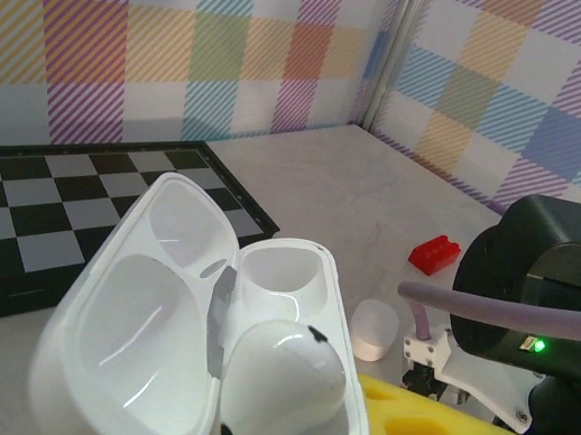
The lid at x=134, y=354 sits 6.5 cm from the camera.
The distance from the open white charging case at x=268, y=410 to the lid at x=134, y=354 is 2.2 cm.
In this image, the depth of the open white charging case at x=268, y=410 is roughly 6.6 cm.
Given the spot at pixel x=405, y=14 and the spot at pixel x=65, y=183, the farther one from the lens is the spot at pixel x=405, y=14.
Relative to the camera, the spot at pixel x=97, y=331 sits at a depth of 6.1 cm.
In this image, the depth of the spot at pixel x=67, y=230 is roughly 34.8 cm.
